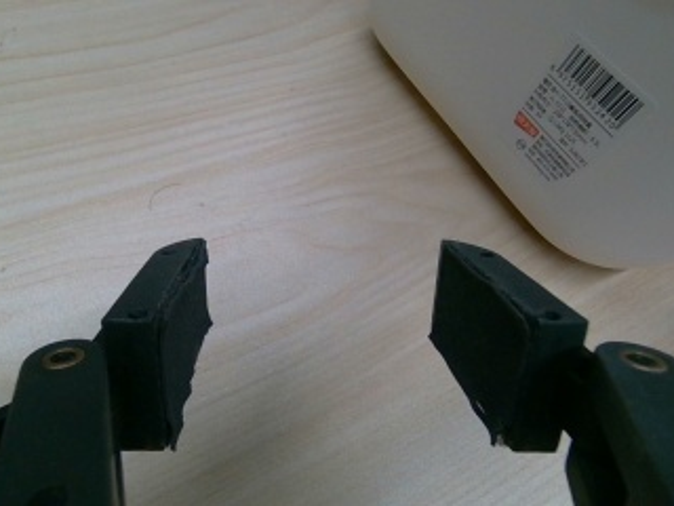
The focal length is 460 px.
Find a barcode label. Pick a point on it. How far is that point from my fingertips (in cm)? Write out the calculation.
Where the fingertips would meet: pixel (323, 283), depth ~ 11.4 cm
Barcode label: pixel (580, 68), depth ~ 12.4 cm
Ahead = object depth - fingertip depth = 12.4 - 11.4 = 1.0 cm
Right of the fingertips ~ 7.2 cm
Down from the fingertips ~ -5.8 cm
Distance = sqrt(ahead**2 + right**2 + down**2) = sqrt(1.0**2 + 7.2**2 + (-5.8)**2) = 9.3 cm
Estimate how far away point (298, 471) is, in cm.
12.2
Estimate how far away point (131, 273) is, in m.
0.145
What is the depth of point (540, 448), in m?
0.076
